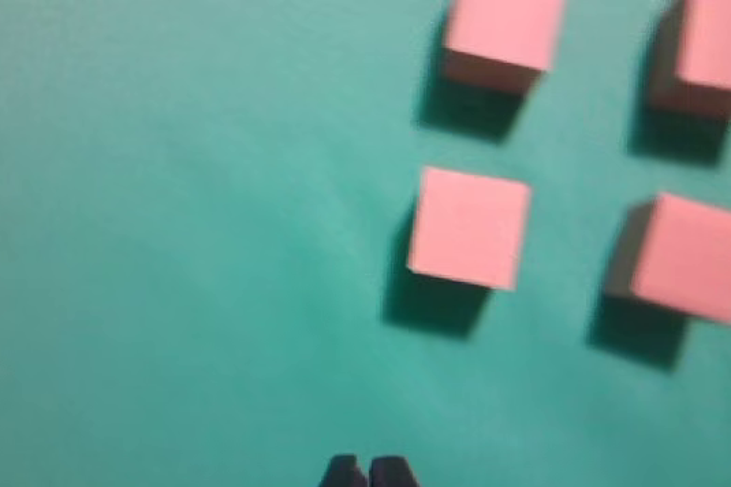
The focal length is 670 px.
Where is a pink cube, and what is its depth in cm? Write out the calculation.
Position in the image: (499, 41)
Endpoints: (444, 46), (554, 46)
Span in the image = 554 − 444 = 110 px
Physical span ≈ 3.1 cm
Depth = focal length × physical span / span in the image = 670 × 3.1 / 110 = 18.9 cm
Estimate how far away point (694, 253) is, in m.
0.194
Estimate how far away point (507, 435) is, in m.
0.227
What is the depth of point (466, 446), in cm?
22.8
